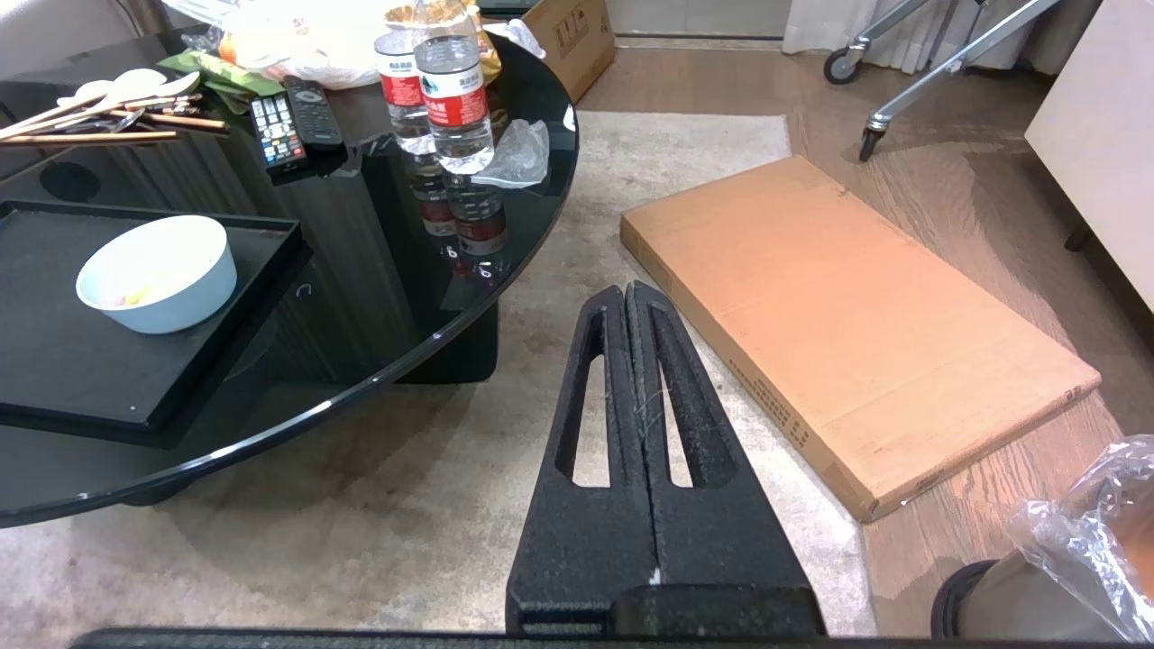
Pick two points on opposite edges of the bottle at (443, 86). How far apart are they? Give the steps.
Actual span ≈ 6.2 cm
Edge pixels: (422, 90), (482, 81)
Apparent span = √((482 − 422)² + (90 − 81)²) = 61 px
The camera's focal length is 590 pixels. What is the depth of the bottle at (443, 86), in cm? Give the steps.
Depth = focal length × actual span ÷ apparent span = 590 × 6.2 ÷ 61 = 60.0 cm
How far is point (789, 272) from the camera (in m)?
1.058
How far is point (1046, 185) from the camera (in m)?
1.389
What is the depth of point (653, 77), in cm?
175.5
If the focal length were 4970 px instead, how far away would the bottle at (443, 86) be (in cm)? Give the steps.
Depth = focal length × actual span ÷ apparent span = 4970 × 6.2 ÷ 61 = 505.1 cm
